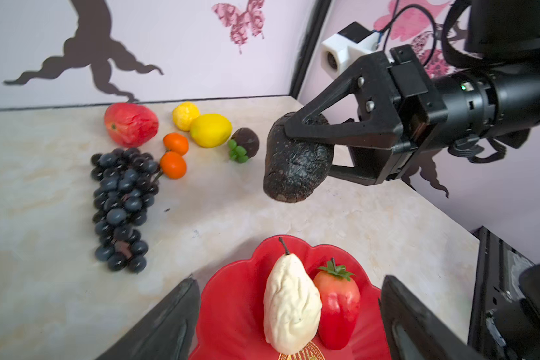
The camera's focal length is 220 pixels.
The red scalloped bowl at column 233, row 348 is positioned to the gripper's left.
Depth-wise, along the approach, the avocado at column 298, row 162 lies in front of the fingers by three inches.
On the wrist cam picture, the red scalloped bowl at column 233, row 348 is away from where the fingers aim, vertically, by seven inches down.
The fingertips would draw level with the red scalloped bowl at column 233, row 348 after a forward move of two inches.
